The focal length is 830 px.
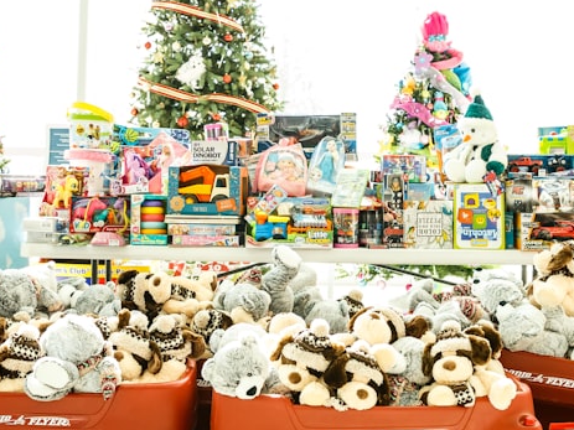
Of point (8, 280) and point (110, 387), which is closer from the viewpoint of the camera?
point (110, 387)

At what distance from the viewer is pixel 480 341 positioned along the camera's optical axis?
2015mm

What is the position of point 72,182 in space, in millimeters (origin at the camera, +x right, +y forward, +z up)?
(-804, 3182, 125)

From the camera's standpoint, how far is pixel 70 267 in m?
3.94

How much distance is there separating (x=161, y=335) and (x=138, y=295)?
27 cm

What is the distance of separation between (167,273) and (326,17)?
5.05 m

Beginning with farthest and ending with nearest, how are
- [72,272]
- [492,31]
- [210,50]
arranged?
1. [492,31]
2. [210,50]
3. [72,272]

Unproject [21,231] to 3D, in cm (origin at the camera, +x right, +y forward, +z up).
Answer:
(-121, 389, -7)

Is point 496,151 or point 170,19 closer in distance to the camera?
point 496,151

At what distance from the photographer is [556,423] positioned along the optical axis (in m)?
2.15

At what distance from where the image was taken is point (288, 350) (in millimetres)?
1979

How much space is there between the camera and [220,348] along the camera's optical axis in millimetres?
2059

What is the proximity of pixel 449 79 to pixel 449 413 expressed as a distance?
348cm

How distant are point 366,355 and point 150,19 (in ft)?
12.6

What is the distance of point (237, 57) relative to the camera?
518 centimetres

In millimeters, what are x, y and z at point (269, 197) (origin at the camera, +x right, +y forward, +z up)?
(-62, 3076, 66)

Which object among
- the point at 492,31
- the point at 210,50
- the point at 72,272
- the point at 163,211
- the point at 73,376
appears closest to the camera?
the point at 73,376

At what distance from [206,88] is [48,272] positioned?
2.62 metres

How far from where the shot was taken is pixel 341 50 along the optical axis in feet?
24.1

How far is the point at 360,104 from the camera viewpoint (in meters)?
7.32

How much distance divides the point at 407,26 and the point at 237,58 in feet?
8.00

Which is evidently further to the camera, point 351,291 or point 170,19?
point 170,19

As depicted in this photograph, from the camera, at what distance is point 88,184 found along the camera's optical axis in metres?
3.19
